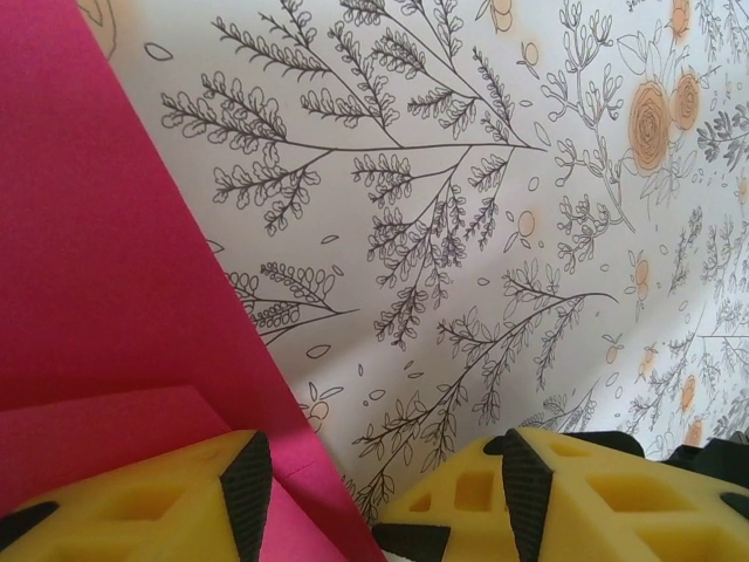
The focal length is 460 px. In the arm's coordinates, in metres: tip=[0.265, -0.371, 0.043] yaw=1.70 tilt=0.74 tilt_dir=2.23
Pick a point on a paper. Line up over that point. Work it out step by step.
Paper: at (105, 258)
Spot straight below the gripper: (321, 410)
Error right in the picture ≈ -0.046 m
Error up in the picture ≈ 0.041 m
Picture right, in the arm's axes = (cos(yaw), sin(yaw)) = (cos(1.70), sin(1.70)) = (-0.129, 0.992)
Picture up, in the arm's axes = (-sin(yaw), cos(yaw)) = (-0.992, -0.129)
Move = error right × picture right + error up × picture up = -0.046 × (-0.129, 0.992) + 0.041 × (-0.992, -0.129) = (-0.035, -0.051) m
Target = tip + move = (0.265, -0.371) + (-0.035, -0.051) = (0.230, -0.422) m
Distance to move = √((-0.035)² + (-0.051)²) = 0.062 m
Already lined up (within 0.02 m)? 0.062 ≥ 0.02, so no
